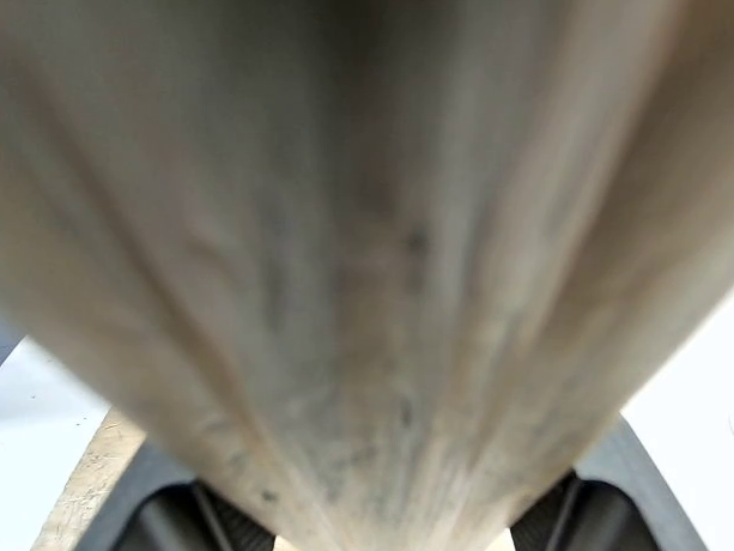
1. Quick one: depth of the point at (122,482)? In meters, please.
0.054
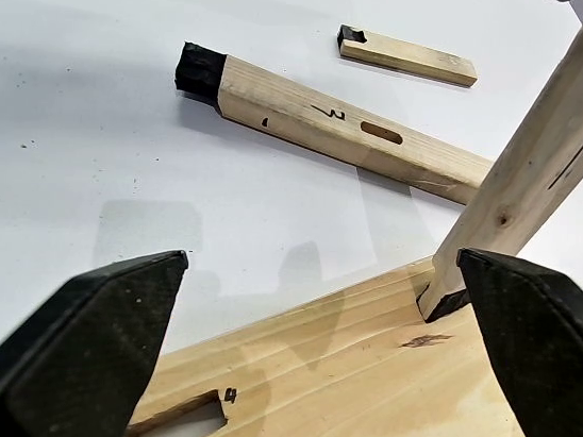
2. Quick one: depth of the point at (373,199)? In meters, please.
0.226
